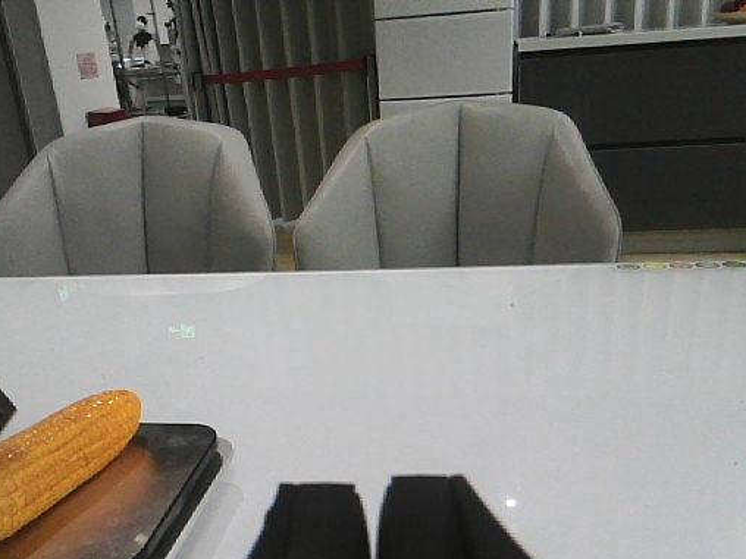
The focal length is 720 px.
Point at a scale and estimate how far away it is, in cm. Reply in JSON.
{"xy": [124, 515], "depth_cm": 39.4}
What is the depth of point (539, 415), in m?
0.54
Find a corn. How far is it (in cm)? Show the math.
Pixel: (35, 464)
Endpoints: (17, 432), (62, 500)
Apparent span = sqrt((62 - 17)^2 + (500 - 432)^2) = 82 px
Physical span ≈ 4.5 cm
Distance = focal length * physical span / apparent span = 720 * 4.5 / 82 = 39.5 cm
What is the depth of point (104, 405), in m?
0.44
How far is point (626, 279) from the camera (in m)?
0.80
